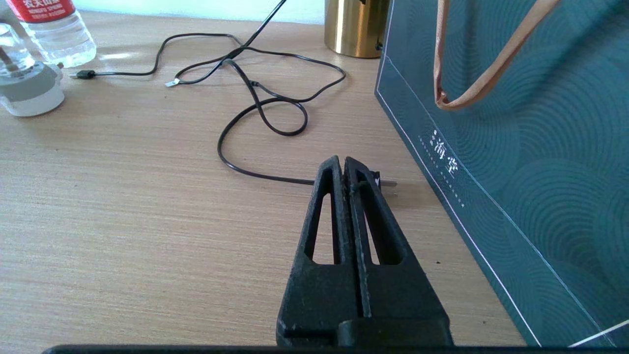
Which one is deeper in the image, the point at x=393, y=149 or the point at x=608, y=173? The point at x=393, y=149, by depth.
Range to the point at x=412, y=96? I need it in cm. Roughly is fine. Depth: 30 cm.
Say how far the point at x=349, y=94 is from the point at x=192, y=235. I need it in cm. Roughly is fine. It comes to 25 cm.
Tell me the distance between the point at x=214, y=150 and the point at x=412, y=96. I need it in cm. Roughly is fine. 20 cm or so.
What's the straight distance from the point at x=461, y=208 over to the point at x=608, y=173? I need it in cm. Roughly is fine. About 11 cm.
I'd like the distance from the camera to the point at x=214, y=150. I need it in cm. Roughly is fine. That's 32 cm.
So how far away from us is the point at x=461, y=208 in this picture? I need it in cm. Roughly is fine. Somewhere near 25 cm.
